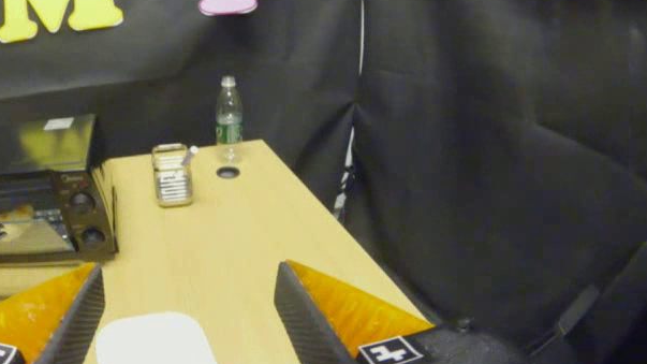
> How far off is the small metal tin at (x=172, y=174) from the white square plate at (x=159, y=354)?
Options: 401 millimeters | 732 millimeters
401 millimeters
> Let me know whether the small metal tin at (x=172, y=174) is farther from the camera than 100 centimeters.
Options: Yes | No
No
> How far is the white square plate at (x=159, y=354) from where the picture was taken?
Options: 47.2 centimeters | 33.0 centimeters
33.0 centimeters
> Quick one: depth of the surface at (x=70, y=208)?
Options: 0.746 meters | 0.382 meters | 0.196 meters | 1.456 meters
0.382 meters
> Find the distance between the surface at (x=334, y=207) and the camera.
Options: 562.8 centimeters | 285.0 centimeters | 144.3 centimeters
144.3 centimeters
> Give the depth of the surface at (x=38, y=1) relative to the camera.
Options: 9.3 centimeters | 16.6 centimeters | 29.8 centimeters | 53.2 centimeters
53.2 centimeters
